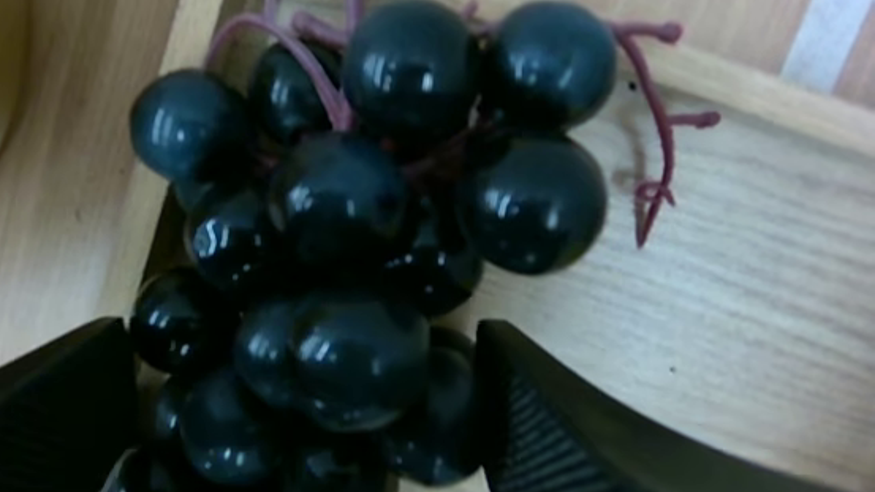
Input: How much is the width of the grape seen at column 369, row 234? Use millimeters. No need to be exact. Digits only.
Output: 18
